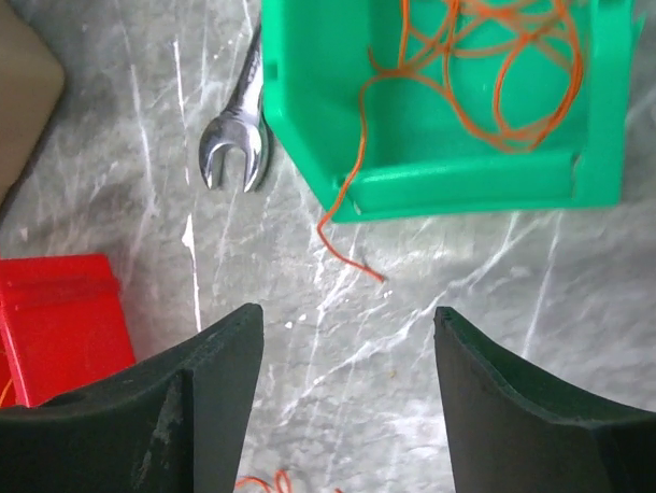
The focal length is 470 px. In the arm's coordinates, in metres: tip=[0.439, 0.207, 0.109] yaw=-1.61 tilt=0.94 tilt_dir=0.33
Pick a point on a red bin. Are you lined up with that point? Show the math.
Red bin: at (12, 323)
Where the gripper would land, going straight down: (438, 289)
Gap right in the picture ≈ -0.217 m
Gap up in the picture ≈ -0.021 m
Picture right, in the arm's axes = (cos(yaw), sin(yaw)) = (cos(-1.61), sin(-1.61)) = (-0.039, -0.999)
Picture up, in the arm's axes = (-sin(yaw), cos(yaw)) = (0.999, -0.039)
Move = gap right × picture right + gap up × picture up = -0.217 × (-0.039, -0.999) + (-0.021) × (0.999, -0.039) = (-0.013, 0.218) m
Target = tip + move = (0.439, 0.207) + (-0.013, 0.218) = (0.426, 0.425) m
Distance to move = √((-0.013)² + 0.218²) = 0.218 m
Lined up (within 0.02 m)? 0.218 ≥ 0.02, so no
